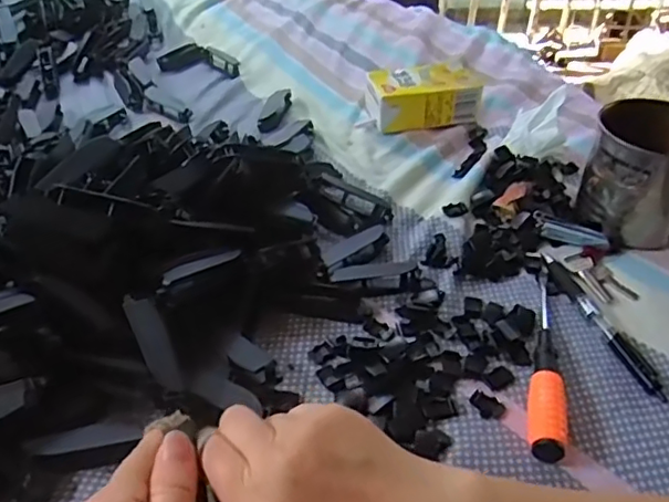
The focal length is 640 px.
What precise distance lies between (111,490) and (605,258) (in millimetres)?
404

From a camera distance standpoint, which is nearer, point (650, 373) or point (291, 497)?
point (291, 497)

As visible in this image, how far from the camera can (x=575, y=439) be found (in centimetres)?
38.4

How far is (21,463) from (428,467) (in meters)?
0.230

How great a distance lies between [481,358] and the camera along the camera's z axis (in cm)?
42.6

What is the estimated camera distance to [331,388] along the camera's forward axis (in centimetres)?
40.9

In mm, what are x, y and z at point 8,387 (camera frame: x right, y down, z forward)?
(-183, 76, 353)

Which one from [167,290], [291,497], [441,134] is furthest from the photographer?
[441,134]

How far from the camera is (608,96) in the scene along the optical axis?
2.567 meters

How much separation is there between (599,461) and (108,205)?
341 millimetres

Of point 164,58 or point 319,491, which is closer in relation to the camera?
point 319,491

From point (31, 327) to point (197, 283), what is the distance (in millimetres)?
105

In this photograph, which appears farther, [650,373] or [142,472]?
[650,373]

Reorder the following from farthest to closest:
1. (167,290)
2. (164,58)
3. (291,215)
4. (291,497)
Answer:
1. (164,58)
2. (291,215)
3. (167,290)
4. (291,497)

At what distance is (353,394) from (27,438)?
7.57 inches

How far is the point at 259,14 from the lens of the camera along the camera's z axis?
0.919 m

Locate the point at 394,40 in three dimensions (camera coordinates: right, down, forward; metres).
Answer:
(0.078, -0.277, 0.838)

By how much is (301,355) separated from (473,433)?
0.122 metres

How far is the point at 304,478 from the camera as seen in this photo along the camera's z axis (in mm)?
258

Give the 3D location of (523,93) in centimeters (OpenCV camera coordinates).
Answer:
(21.4, -17.8, 72.4)

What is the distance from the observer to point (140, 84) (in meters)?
0.713

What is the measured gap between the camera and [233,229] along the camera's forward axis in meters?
0.466

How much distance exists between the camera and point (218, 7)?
3.089ft
